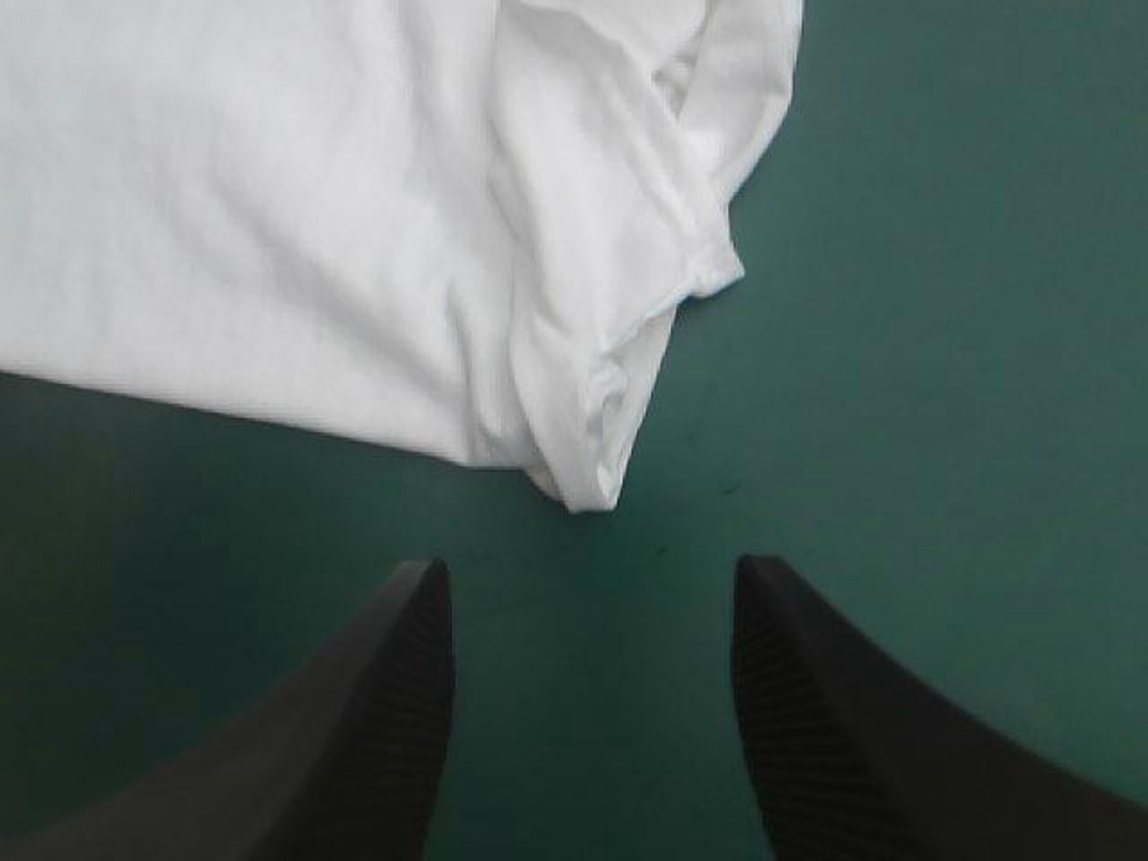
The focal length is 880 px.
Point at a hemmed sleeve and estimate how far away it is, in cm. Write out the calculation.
Position in the image: (612, 196)
Endpoints: (606, 509), (639, 52)
Apparent size = √((639 - 606)² + (509 - 52)²) = 458 px
Real size ≈ 15.0 cm
Distance = focal length · real size / apparent size = 880 · 15.0 / 458 = 28.8 cm
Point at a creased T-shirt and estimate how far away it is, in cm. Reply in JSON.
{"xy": [420, 225], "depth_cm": 30.9}
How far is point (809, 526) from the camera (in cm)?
30.3
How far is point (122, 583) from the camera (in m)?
0.303
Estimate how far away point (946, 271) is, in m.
0.311
